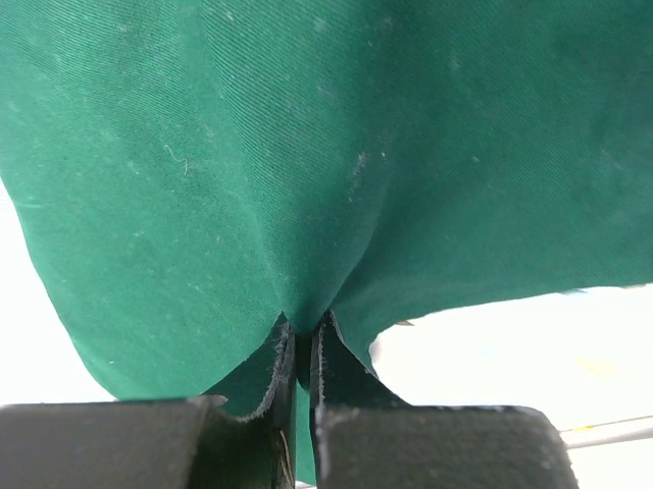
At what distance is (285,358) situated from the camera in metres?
0.097

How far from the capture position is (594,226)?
0.133 meters

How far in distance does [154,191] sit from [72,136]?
0.032m

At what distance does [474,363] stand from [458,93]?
0.149m

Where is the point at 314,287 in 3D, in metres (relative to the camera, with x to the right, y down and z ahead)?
(-0.005, 0.011, 0.112)

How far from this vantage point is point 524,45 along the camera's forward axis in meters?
0.098

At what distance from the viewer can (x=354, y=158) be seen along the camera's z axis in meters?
0.098

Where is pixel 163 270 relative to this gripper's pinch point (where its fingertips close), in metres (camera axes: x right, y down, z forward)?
(-0.057, -0.016, 0.005)

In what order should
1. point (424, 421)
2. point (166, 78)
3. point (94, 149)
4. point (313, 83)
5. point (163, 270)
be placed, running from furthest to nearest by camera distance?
1. point (163, 270)
2. point (94, 149)
3. point (166, 78)
4. point (313, 83)
5. point (424, 421)

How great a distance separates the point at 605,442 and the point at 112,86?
0.912ft

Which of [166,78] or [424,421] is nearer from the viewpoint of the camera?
[424,421]

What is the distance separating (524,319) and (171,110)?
0.166m

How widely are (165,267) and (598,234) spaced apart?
15.7 cm

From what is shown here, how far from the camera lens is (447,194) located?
12.6 centimetres

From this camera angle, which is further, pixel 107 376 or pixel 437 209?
pixel 107 376

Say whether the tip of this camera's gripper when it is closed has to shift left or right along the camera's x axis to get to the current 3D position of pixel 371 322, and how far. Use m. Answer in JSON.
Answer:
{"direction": "right", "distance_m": 0.024}

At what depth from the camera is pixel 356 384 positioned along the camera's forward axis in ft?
0.262

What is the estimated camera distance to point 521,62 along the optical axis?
0.100 m

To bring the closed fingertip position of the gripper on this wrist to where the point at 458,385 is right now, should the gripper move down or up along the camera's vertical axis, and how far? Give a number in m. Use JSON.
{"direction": "down", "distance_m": 0.052}

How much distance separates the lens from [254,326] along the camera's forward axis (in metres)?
0.150

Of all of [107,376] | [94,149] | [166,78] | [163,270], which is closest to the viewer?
[166,78]

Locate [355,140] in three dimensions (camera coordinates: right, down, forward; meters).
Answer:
(0.005, -0.026, 0.096)

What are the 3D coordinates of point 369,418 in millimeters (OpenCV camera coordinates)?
(3, 14, 33)

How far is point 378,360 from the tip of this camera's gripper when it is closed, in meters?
0.094

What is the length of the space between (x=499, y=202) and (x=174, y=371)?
153mm

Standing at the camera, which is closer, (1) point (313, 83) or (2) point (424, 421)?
(2) point (424, 421)

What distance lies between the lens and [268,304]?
141mm
